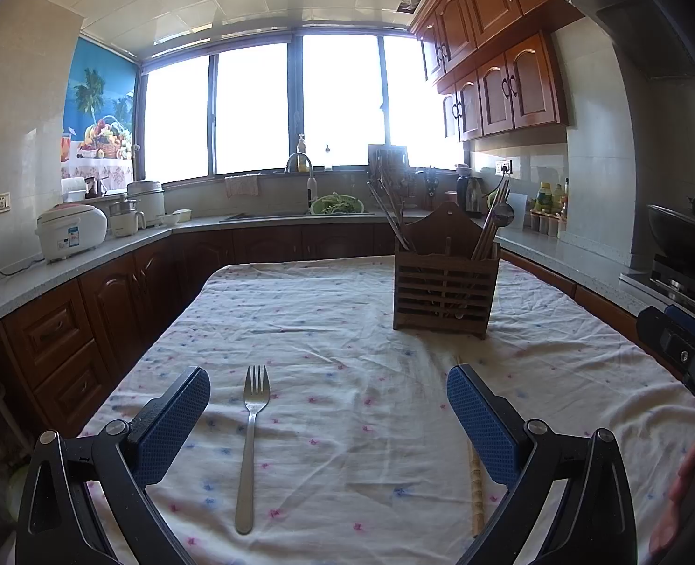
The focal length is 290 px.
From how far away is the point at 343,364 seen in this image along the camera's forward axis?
33.4 centimetres

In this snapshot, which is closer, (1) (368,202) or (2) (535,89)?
(2) (535,89)

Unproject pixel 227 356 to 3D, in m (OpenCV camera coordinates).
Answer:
(-0.154, 0.096, 0.342)

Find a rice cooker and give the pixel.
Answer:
(72, 232)

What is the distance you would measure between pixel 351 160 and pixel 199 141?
1.194 meters

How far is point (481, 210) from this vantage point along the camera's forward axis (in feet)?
4.748

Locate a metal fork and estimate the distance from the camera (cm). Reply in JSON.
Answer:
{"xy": [250, 440], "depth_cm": 21.4}

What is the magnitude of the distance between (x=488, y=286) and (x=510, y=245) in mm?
587

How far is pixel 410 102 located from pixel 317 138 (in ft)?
2.568

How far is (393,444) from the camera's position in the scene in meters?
0.218

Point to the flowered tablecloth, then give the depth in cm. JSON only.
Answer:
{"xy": [340, 332], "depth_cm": 40.7}

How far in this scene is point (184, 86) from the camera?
164.2 cm

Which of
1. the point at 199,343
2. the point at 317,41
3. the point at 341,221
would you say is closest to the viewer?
the point at 199,343

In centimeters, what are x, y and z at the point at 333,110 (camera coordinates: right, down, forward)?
(-8.1, -126.8, 185.5)

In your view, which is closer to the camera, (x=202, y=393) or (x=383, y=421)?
(x=202, y=393)

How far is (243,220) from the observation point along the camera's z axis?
140.8 cm

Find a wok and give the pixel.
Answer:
(681,239)

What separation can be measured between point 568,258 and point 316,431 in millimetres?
801

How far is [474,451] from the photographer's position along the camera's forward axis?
0.200 meters

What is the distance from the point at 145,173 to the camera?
183.0 cm

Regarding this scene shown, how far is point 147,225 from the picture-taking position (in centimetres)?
140.7
